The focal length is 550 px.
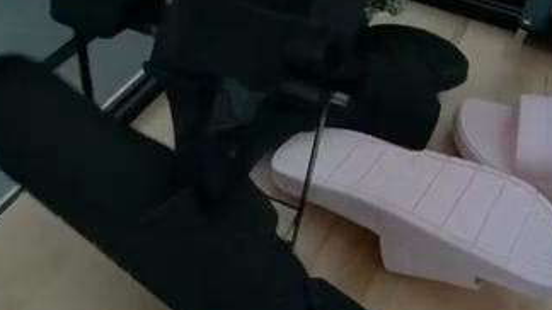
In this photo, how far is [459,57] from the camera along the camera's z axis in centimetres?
52.0

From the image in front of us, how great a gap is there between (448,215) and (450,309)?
7.8 cm

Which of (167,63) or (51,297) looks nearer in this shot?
(167,63)

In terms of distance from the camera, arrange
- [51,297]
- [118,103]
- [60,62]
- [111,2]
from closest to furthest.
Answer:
[111,2], [51,297], [118,103], [60,62]

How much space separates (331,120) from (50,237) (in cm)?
27.0

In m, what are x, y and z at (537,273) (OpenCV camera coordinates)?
(0.179, 0.082, 0.379)

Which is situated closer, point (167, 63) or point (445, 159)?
point (167, 63)

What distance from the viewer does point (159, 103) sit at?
0.574 meters

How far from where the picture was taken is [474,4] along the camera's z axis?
0.722 m

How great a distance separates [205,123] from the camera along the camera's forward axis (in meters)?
0.282

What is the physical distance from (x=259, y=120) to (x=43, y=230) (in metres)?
0.242

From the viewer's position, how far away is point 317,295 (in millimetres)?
93

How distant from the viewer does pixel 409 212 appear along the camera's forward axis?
0.417 metres

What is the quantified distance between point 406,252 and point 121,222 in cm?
22.6

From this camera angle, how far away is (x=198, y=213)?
0.308 m

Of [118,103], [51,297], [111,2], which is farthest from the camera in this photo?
[118,103]

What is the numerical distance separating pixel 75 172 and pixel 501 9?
1.976 ft

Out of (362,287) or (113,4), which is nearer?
(113,4)

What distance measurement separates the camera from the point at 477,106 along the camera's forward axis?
56.3 centimetres

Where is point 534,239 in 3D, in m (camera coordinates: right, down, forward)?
(0.185, 0.061, 0.397)

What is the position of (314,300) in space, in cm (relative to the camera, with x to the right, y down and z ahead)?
(0.6, 2.4, 9.0)

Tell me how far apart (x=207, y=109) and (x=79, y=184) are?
83 millimetres

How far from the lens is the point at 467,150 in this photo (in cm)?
52.9
